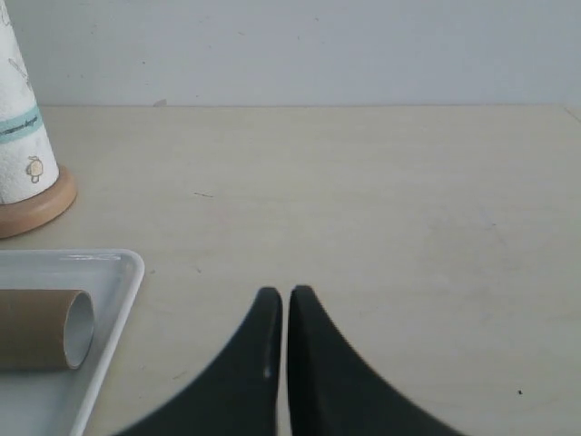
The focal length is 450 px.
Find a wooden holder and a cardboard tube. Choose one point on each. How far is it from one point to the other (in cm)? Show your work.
Wooden holder: at (24, 215), depth ≈ 43.3 cm
Cardboard tube: at (47, 324), depth ≈ 28.6 cm
Difference in the image plane ≈ 11.9 cm
Depth difference = 43.3 − 28.6 = 14.7 cm
Distance = √(difference in the image plane² + depth difference²) = √(11.9² + 14.7²) = 18.9 cm
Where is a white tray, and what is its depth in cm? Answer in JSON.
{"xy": [41, 403], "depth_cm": 28.9}
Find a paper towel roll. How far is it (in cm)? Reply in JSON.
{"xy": [29, 168], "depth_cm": 44.1}
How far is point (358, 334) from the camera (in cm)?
33.0
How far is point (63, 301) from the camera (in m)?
0.295
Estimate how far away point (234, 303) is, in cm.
35.7
